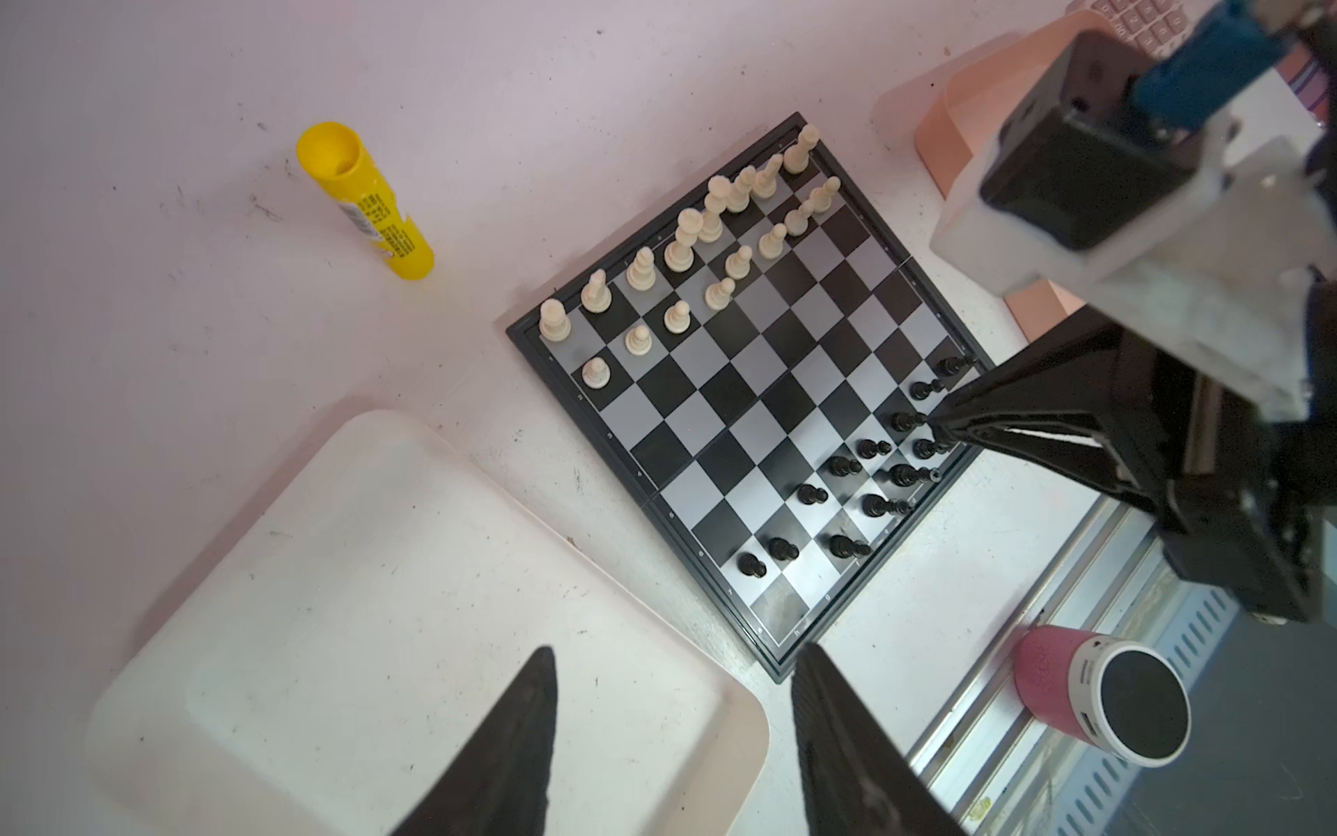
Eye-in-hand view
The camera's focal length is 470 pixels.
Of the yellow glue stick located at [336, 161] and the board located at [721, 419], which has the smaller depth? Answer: yellow glue stick
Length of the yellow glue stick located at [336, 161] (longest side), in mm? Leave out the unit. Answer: 89
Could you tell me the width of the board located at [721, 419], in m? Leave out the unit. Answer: 0.25
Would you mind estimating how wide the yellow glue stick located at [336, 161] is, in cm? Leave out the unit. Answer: 2
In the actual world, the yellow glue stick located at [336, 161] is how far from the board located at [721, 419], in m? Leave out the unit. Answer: 0.22
